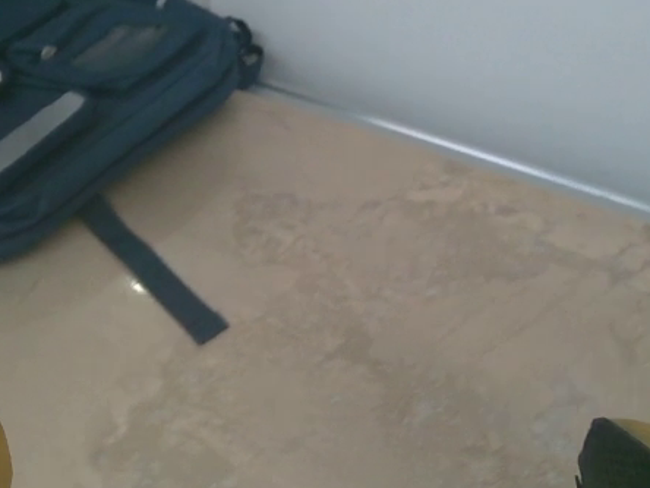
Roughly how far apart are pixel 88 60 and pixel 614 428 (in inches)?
20.26

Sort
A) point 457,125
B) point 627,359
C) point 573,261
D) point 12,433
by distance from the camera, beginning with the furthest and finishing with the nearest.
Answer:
point 457,125
point 573,261
point 627,359
point 12,433

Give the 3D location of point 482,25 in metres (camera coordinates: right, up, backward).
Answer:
(0.145, 0.202, -0.538)

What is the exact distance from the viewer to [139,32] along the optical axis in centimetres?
52.0

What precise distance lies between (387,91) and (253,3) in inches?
7.08

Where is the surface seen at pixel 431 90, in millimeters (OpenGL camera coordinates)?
(110, 161, -607)

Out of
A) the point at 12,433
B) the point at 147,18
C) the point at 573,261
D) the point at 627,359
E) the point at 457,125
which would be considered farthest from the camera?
the point at 457,125

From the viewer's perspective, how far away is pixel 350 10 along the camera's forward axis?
58.9 cm

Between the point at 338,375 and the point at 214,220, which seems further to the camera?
the point at 214,220

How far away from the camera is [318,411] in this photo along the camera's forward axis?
359 millimetres

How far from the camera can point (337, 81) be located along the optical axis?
2.147ft

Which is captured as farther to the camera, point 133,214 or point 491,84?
point 491,84

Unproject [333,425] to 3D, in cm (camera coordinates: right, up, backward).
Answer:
(0.5, -11.1, -35.3)

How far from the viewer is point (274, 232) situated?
0.461 m

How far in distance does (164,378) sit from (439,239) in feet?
0.777

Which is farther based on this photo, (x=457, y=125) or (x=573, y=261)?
(x=457, y=125)

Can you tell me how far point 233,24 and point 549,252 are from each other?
1.376 ft

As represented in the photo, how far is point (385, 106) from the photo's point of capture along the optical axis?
64.6 cm

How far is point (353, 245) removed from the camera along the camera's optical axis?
0.456 meters

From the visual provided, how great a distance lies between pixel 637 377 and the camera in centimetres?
39.1

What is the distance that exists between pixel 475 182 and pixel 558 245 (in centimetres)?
9.1

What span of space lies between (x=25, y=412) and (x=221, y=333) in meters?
0.130

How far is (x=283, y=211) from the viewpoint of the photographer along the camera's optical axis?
1.567 ft
